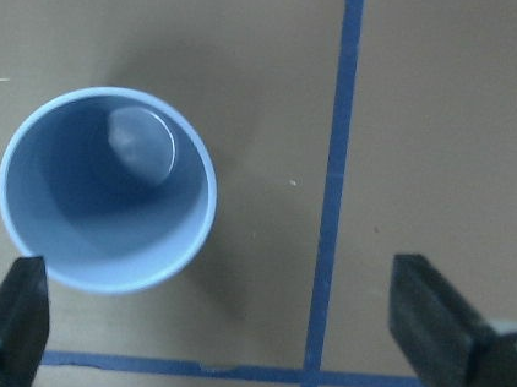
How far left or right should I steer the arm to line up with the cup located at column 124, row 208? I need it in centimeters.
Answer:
left: 4.1 cm
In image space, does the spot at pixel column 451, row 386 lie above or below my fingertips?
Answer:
below
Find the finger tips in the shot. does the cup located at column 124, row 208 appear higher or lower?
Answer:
higher
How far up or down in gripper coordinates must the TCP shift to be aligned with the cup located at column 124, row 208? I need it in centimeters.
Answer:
down: 2.7 cm
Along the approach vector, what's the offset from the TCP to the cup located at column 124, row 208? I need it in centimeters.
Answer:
approx. 12.9 cm
